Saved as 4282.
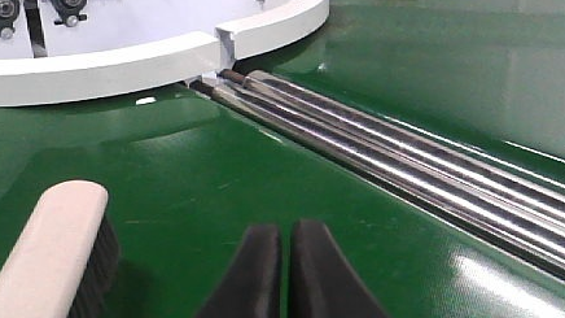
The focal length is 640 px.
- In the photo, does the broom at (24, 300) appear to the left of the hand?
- yes
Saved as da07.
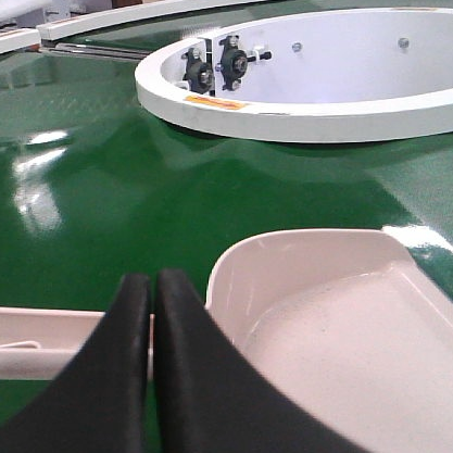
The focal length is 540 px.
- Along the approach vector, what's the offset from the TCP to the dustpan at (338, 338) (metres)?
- 0.159 m
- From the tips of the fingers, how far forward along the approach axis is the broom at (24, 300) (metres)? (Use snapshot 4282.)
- 0.126 m
